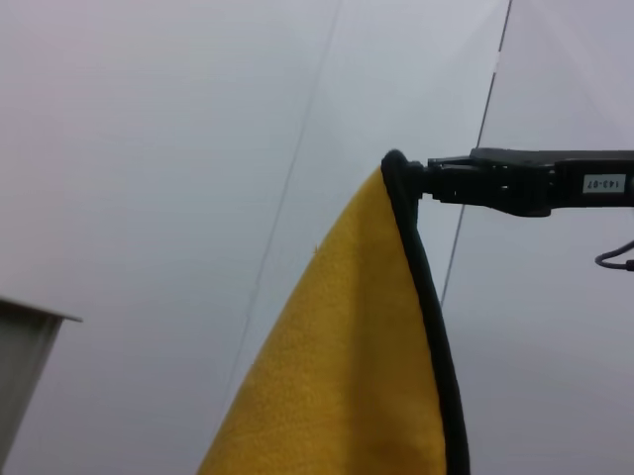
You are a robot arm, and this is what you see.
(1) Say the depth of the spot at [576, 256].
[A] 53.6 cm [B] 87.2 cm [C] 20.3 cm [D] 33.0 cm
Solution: B
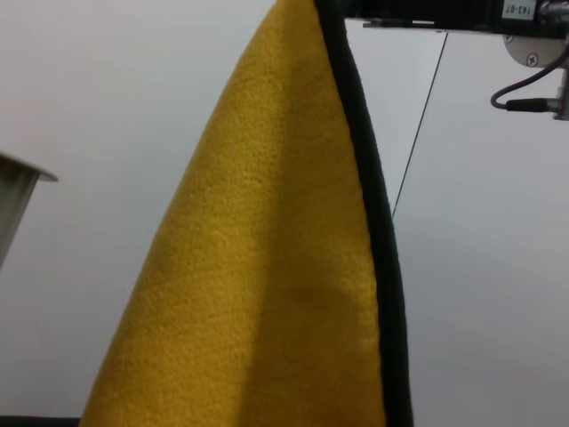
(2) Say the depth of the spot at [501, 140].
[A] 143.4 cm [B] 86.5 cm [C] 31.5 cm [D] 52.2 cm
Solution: B
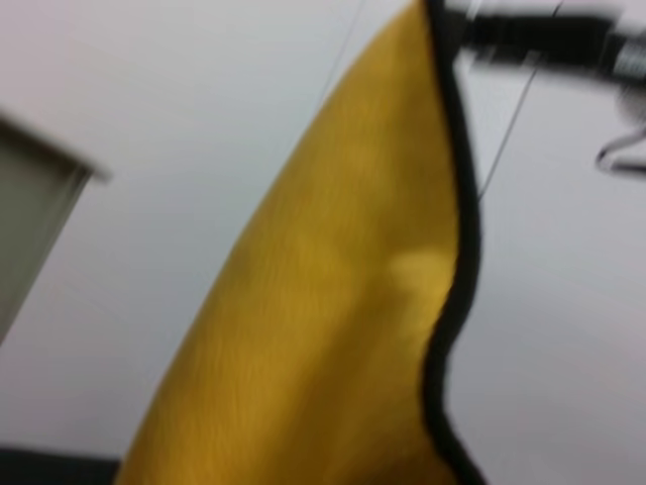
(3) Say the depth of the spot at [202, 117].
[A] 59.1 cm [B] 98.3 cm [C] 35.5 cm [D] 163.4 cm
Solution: A
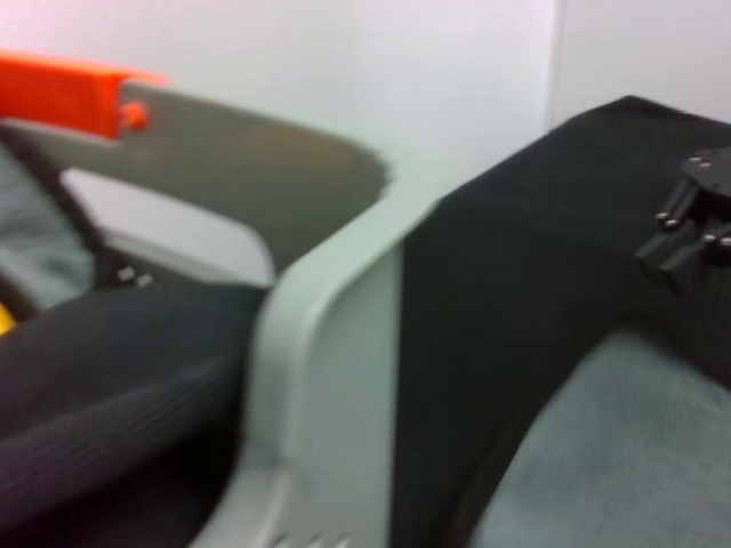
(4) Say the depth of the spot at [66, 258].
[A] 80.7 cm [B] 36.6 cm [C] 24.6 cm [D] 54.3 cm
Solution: C
